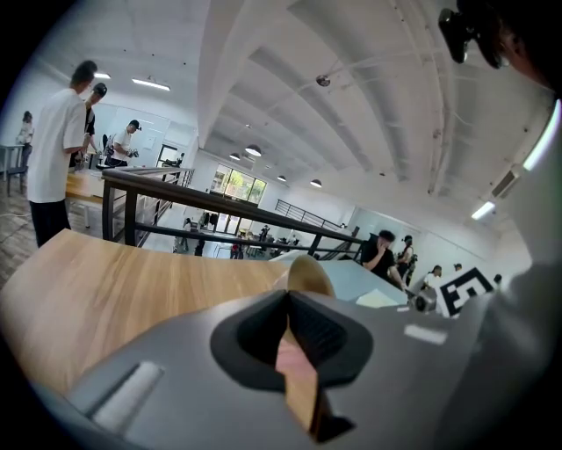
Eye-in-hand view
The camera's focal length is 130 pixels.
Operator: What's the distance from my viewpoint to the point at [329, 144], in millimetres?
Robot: 4692 millimetres.
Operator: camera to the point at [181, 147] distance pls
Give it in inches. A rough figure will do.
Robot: I'd estimate 154 inches.
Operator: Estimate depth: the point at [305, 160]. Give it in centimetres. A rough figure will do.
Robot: Approximately 669 centimetres.
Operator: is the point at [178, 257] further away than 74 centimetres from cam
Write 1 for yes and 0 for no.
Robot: 0
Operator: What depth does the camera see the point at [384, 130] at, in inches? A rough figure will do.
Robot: 94 inches or so.
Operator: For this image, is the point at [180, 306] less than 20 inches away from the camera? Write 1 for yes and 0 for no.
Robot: 1
